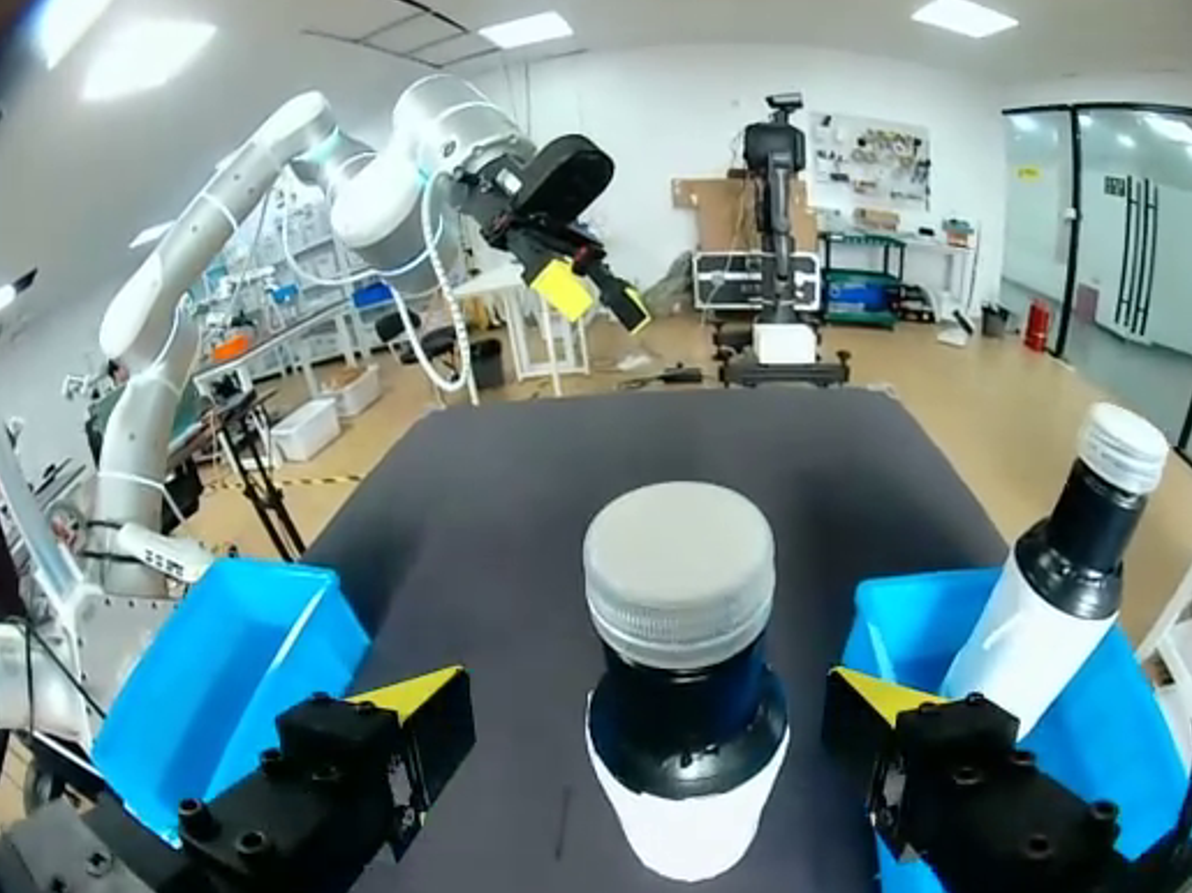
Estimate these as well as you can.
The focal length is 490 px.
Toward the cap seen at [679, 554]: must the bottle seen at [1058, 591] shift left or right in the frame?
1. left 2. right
1.

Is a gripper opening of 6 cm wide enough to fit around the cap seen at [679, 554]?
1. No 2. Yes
2.

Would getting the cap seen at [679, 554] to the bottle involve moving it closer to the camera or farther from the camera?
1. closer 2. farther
2.

